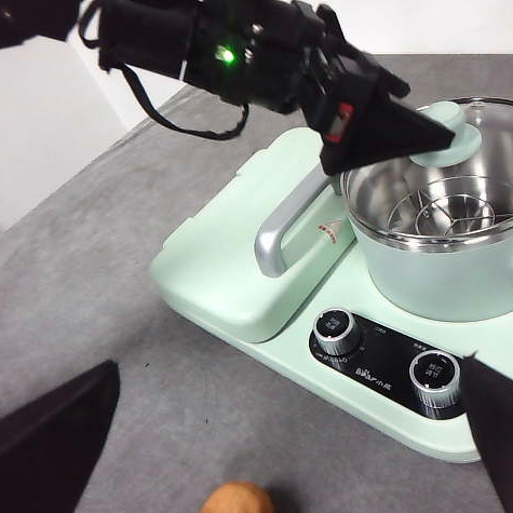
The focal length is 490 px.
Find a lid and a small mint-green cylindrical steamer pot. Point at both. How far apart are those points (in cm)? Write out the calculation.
Lid: pixel (481, 189), depth ≈ 38.6 cm
Small mint-green cylindrical steamer pot: pixel (459, 224), depth ≈ 38.5 cm
Offset in the image plane ≈ 3.2 cm
Depth offset = 38.6 − 38.5 = 0.1 cm
Straight-line distance = √(offset in the image plane² + depth offset²) = √(3.2² + 0.1²) = 3.2 cm
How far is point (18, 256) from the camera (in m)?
0.780
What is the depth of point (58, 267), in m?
0.718
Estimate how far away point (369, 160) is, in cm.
32.0
